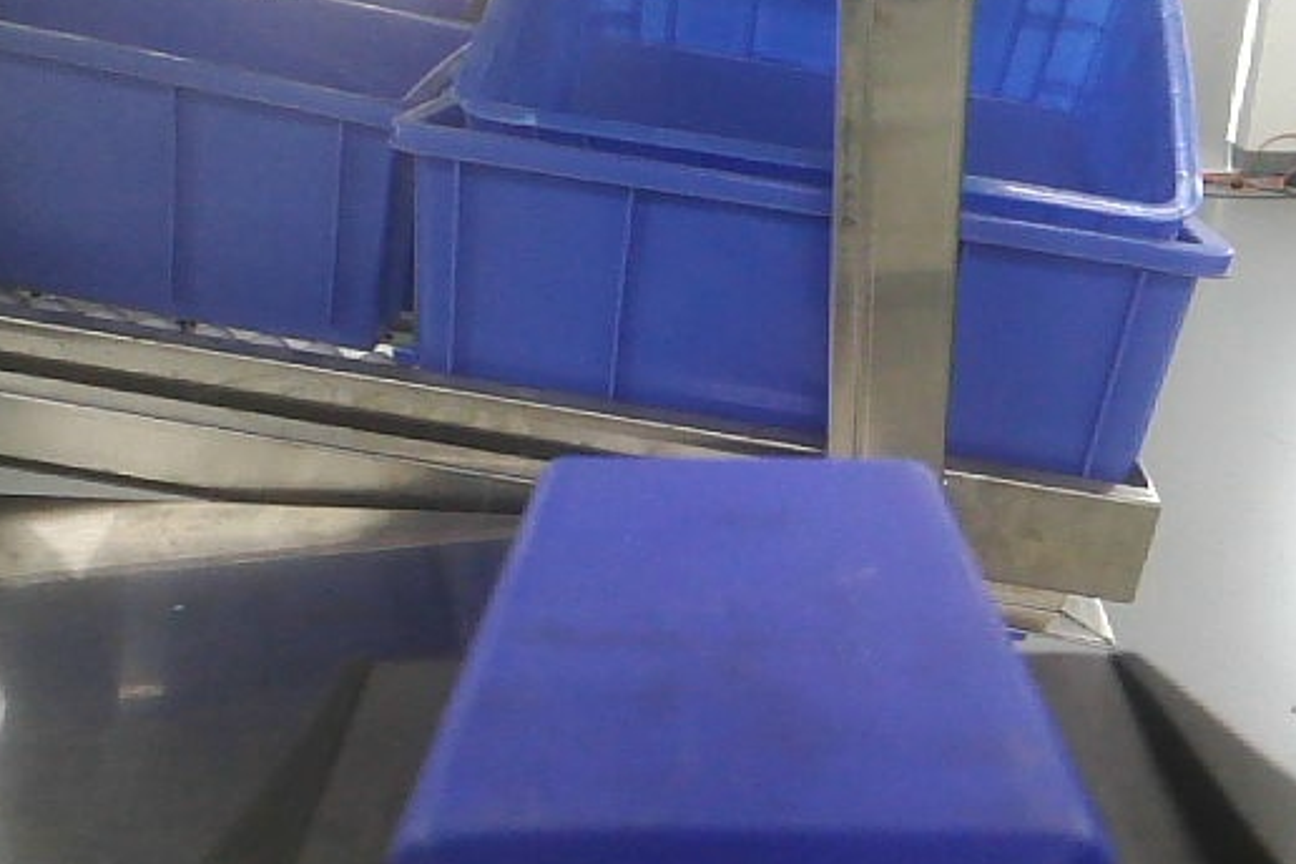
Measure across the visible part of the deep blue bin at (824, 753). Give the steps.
Actual span ≈ 3.8 cm
Endpoints: (433, 753), (1063, 753)
Span in pixels = 1063 − 433 = 630 px
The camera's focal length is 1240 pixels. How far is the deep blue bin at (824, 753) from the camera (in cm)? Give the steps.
Depth = focal length × actual span / span in pixels = 1240 × 3.8 / 630 = 7.5 cm
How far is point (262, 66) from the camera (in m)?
0.968
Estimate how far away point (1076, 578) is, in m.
0.737
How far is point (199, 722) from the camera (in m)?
0.518
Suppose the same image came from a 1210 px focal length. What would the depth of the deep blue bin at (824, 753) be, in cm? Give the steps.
Depth = focal length × actual span / span in pixels = 1210 × 3.8 / 630 = 7.3 cm
